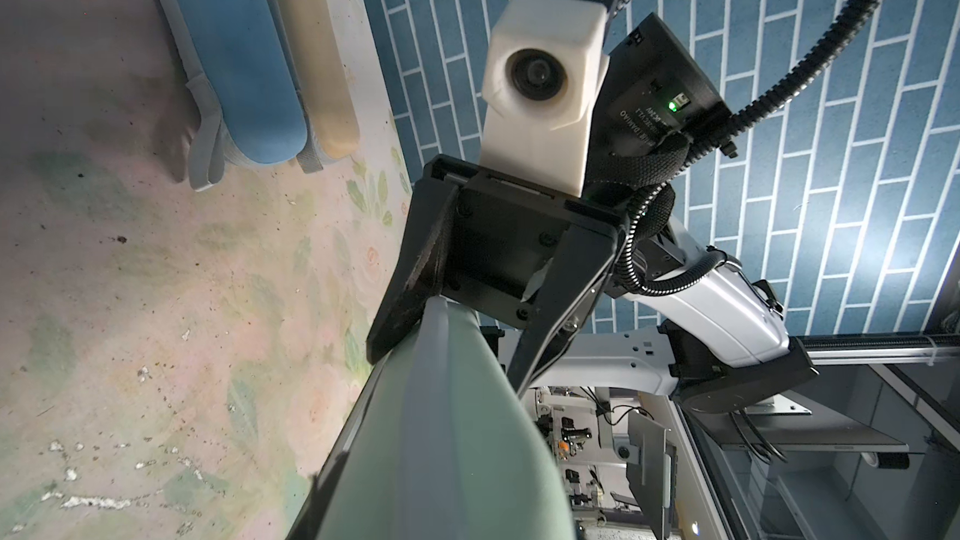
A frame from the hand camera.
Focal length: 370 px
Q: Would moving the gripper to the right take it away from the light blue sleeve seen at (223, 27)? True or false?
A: True
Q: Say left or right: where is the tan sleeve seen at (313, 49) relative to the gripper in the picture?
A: Left
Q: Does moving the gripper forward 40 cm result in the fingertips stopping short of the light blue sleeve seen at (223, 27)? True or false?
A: False
